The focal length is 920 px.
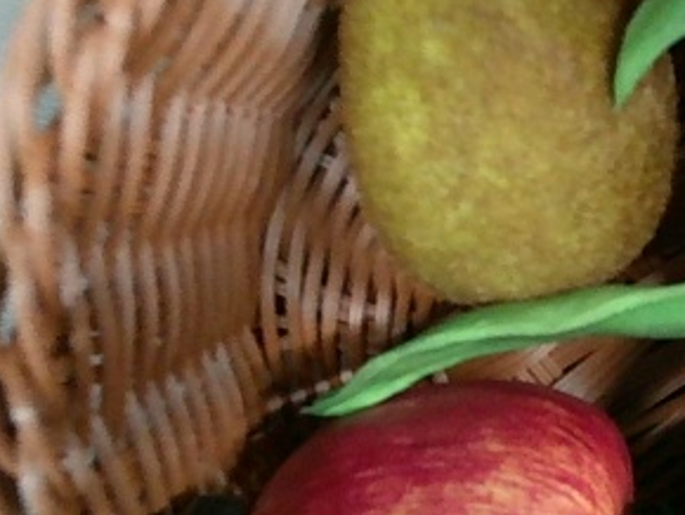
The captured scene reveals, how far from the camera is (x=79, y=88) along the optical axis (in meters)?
0.128

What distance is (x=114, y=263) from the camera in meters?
0.144

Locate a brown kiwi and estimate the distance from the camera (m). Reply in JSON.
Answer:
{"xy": [497, 88], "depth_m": 0.133}

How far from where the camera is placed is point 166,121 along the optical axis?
14.4 centimetres

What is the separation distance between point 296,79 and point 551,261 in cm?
5.8

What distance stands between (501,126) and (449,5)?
19 millimetres

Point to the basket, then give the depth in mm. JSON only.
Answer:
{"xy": [126, 197], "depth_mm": 142}

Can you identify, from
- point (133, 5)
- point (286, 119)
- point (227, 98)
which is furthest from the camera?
point (286, 119)

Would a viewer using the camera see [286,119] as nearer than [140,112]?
No

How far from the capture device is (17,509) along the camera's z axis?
5.44 inches

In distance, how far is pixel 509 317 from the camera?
14.4cm

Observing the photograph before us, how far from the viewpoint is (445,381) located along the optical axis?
0.513 feet

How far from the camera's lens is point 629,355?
0.191m

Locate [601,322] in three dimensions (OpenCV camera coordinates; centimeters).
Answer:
(4.0, 1.0, 13.8)

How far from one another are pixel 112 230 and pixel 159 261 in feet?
0.041

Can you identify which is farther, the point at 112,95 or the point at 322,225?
the point at 322,225

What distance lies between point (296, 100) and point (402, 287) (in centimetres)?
4.2

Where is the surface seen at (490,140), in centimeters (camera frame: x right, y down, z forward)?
(2.2, -1.7, 13.4)

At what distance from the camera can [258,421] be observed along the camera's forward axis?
0.178 metres
